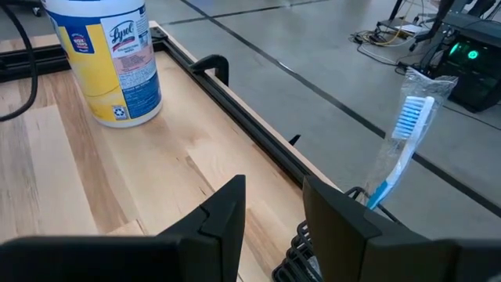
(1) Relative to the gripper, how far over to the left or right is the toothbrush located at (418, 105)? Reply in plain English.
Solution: The left/right gap between the gripper fingers and the toothbrush located at (418, 105) measures 9.7 centimeters right.
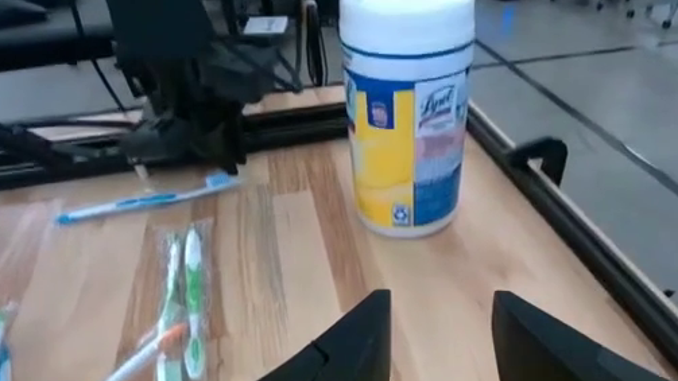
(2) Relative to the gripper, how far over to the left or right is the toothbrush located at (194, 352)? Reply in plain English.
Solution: The left/right gap between the gripper fingers and the toothbrush located at (194, 352) measures 16.7 centimeters left.
